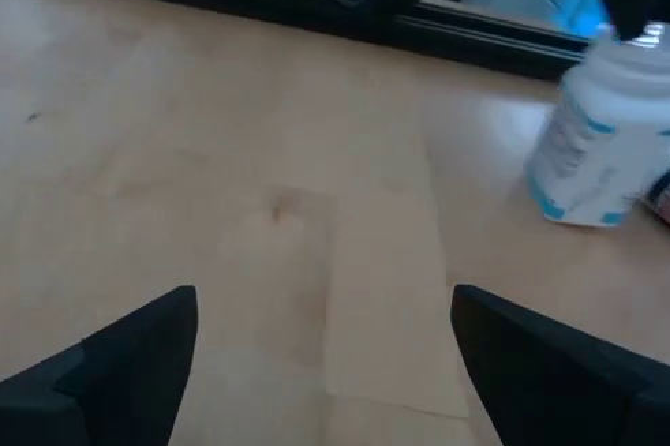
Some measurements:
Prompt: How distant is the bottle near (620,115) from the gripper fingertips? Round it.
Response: 16 cm

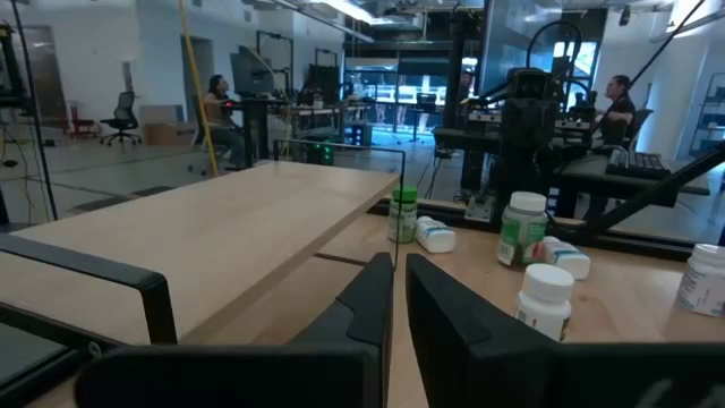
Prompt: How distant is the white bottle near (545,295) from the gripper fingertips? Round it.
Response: 29 cm

